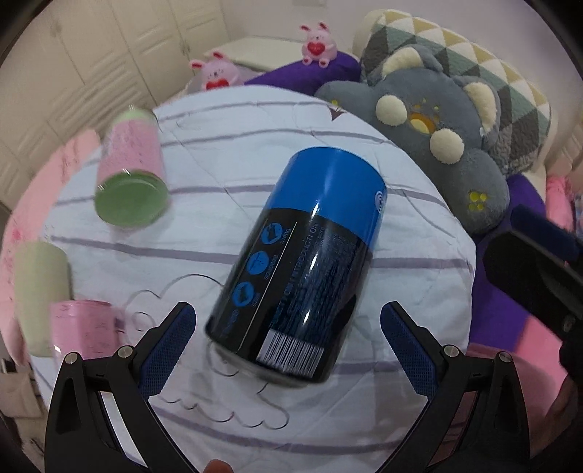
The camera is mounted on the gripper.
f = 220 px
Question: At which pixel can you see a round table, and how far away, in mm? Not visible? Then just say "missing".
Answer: x=419, y=233, 146 mm

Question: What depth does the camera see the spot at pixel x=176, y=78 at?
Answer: The camera is separated from the spot at pixel x=176, y=78 by 1311 mm.

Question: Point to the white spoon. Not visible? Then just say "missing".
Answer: missing

